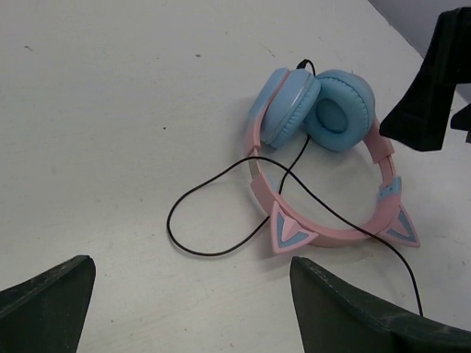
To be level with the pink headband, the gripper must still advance 12.8 cm.
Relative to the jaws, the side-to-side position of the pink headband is 8.8 cm to the right.
